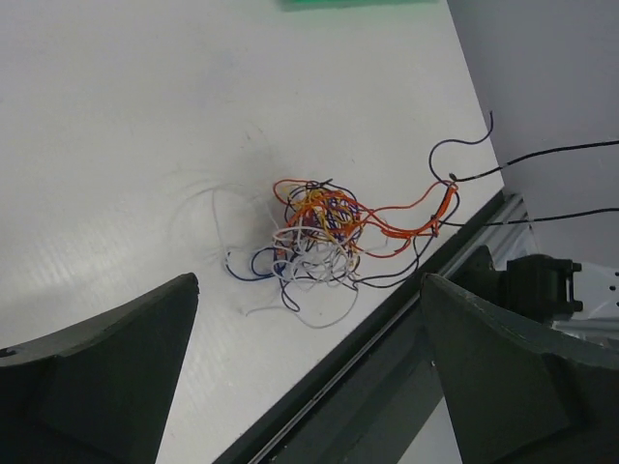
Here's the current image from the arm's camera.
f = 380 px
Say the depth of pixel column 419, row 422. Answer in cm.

47 cm or so.

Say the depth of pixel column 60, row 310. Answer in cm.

25 cm or so.

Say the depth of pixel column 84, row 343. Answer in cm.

8 cm or so.

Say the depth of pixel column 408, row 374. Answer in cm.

47 cm or so.

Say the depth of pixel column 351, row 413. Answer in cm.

40 cm or so.

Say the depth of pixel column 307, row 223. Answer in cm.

35 cm or so.

